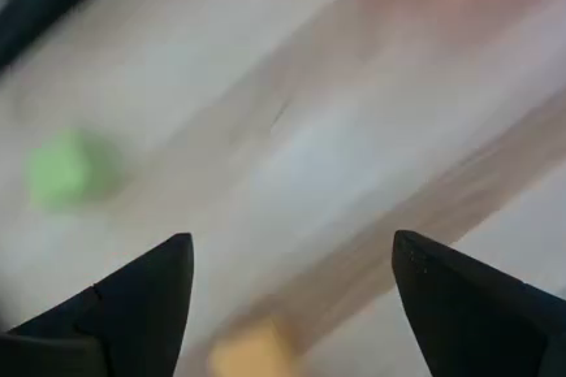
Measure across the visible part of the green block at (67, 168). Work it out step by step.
True size ≈ 4.3 cm
Edges: (29, 178), (114, 157)
Size in the image = √((114 − 29)² + (178 − 157)²) = 88 px
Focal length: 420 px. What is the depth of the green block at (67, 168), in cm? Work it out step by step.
Depth = focal length × true size / size in the image = 420 × 4.3 / 88 = 20.5 cm
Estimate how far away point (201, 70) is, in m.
0.222
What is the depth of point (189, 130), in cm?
22.1
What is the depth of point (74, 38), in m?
0.236
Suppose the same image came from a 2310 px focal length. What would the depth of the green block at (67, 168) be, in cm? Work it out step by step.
Depth = focal length × true size / size in the image = 2310 × 4.3 / 88 = 112.9 cm
